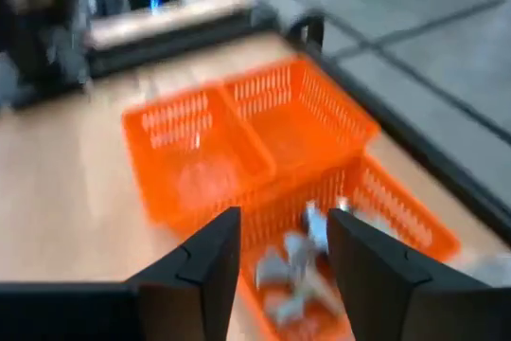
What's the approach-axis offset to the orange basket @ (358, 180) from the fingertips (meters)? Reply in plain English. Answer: The axial distance from the jaws to the orange basket @ (358, 180) is 0.168 m.
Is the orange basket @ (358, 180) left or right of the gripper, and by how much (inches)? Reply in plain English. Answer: Lining my fingers up with the orange basket @ (358, 180) takes a sideways move of 3.2 in right.
